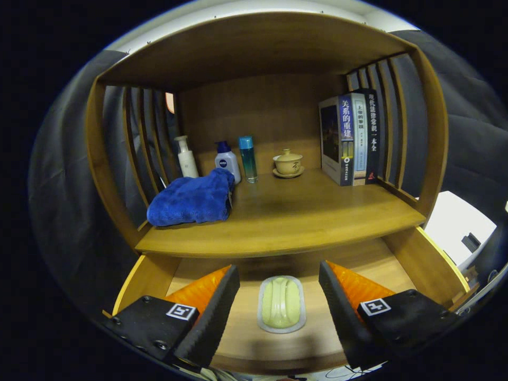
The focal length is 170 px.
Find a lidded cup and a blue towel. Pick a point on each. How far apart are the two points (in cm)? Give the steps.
Lidded cup: pixel (288, 163), depth ~ 43.9 cm
Blue towel: pixel (192, 200), depth ~ 27.1 cm
Offset across the image ~ 20.2 cm
Depth offset = 43.9 - 27.1 = 16.8 cm
Straight-line distance = sqrt(offset across the image**2 + depth offset**2) = sqrt(20.2**2 + 16.8**2) = 26.3 cm
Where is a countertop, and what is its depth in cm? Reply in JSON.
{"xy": [300, 217], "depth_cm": 29.0}
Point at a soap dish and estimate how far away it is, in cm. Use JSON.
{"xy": [281, 304], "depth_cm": 22.5}
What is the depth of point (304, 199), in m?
0.348
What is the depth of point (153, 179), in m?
0.312
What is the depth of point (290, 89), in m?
0.413
